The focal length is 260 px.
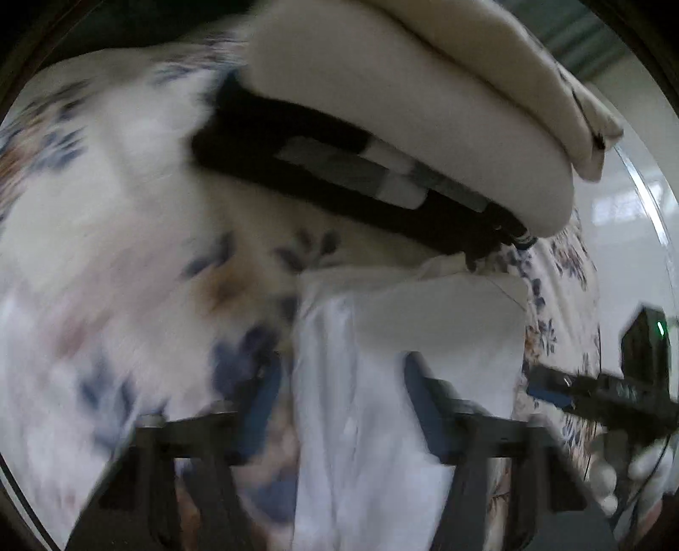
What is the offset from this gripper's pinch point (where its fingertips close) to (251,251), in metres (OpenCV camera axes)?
(-0.058, -0.058, 0.030)

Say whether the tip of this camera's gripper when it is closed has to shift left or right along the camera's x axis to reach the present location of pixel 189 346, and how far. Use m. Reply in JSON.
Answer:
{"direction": "left", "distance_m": 0.089}

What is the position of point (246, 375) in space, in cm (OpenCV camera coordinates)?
(-5.6, 5.2, 13.9)

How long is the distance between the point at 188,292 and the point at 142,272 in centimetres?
3.4

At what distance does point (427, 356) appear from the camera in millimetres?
171

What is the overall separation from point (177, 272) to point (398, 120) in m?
0.152

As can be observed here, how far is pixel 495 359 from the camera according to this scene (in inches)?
7.53

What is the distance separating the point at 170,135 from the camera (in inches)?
5.89

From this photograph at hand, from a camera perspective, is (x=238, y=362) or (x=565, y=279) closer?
(x=238, y=362)

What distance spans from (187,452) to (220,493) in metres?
0.023

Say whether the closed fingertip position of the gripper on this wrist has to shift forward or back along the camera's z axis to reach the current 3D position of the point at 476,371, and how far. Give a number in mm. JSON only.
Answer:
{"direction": "forward", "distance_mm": 52}

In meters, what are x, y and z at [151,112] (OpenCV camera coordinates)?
(-0.169, -0.155, 0.144)

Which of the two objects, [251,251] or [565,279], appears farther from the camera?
[565,279]

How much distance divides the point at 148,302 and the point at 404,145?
17.4cm

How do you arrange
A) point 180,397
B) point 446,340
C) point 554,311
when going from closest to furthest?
point 180,397, point 446,340, point 554,311

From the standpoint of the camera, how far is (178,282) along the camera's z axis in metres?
0.136

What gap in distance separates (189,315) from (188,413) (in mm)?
59

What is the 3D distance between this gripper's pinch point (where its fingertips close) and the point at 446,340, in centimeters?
9.3

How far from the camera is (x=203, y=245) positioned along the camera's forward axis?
0.486ft

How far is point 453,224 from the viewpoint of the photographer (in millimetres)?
189

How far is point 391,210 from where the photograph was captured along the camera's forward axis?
0.592 feet

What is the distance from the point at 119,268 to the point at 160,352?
0.060 metres

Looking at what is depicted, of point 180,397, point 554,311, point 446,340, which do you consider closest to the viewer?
point 180,397

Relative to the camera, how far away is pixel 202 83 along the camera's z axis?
0.566ft

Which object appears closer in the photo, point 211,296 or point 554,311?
point 211,296

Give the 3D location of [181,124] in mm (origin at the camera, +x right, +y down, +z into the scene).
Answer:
(-134, -136, 156)

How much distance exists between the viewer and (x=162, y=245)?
135 millimetres
